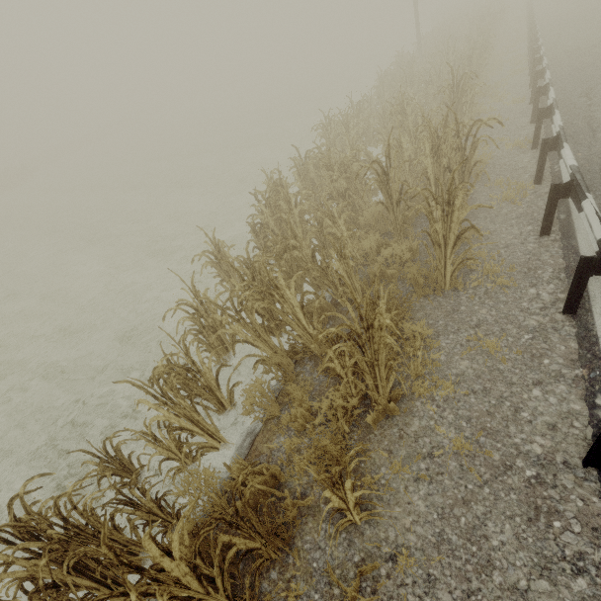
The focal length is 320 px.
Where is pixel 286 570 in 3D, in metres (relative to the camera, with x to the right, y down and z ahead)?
(-0.13, 2.51, 2.90)

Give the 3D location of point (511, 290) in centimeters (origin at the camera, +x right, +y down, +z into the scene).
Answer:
(314, -15, 472)

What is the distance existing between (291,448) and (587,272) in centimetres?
403

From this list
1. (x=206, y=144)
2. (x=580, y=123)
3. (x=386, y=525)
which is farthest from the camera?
(x=206, y=144)

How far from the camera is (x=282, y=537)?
2.97m

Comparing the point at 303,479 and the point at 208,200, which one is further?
the point at 208,200

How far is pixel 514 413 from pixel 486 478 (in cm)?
81

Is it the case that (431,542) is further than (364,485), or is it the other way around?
(364,485)

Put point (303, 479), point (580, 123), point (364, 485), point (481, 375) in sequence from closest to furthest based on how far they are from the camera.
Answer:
point (364, 485) < point (303, 479) < point (481, 375) < point (580, 123)

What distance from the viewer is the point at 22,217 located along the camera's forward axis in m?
23.6

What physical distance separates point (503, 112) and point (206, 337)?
12.0 m

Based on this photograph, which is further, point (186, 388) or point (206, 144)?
point (206, 144)

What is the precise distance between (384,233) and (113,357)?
22.0 feet

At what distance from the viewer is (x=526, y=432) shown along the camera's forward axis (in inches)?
127

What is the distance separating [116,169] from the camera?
2894 centimetres

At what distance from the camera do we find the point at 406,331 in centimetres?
417

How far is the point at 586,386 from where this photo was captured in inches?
132

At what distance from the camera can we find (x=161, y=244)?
1180 cm

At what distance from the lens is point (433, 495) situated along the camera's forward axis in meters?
3.03

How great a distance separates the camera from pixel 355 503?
2.58 meters

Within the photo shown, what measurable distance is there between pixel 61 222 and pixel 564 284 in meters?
24.0

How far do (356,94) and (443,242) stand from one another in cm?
2373
